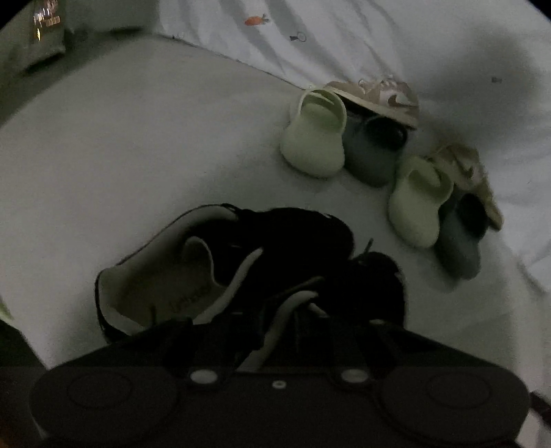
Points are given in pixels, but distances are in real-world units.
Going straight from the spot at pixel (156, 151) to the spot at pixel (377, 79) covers 48 cm.
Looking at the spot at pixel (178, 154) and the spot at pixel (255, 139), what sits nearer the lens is the spot at pixel (178, 154).
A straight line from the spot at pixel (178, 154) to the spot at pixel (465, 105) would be 57 cm long.
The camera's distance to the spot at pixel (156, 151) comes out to 26 cm.
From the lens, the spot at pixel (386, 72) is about 43 cm away.
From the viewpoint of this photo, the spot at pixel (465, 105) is 39 cm away.
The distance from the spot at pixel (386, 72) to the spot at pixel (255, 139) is 36 cm.
